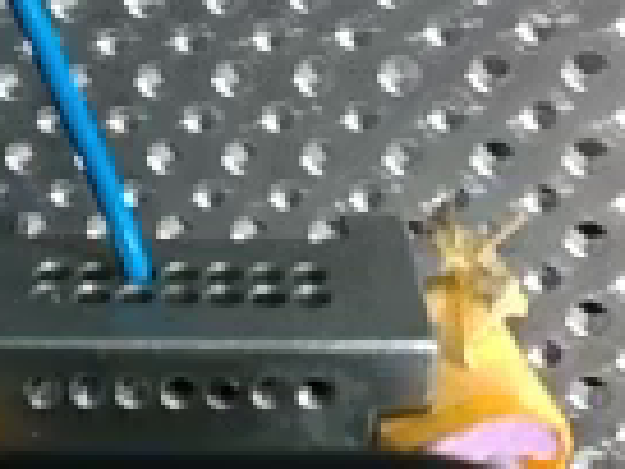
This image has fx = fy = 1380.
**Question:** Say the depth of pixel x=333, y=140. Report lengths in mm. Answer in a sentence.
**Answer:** Relative to the camera, pixel x=333, y=140 sits at a depth of 327 mm.

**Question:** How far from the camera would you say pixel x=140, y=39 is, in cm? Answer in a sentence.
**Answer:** Measured from the camera, pixel x=140, y=39 is 33 cm away.

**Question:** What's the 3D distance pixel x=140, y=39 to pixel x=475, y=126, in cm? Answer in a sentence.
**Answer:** Taking depth into account, pixel x=140, y=39 and pixel x=475, y=126 are 8 cm apart.

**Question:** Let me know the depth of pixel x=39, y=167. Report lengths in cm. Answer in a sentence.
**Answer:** The depth of pixel x=39, y=167 is 35 cm.

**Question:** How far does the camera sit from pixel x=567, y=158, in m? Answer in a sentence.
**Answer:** In this image, the depth of pixel x=567, y=158 is roughly 0.31 m.

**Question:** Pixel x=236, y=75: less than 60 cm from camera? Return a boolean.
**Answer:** true

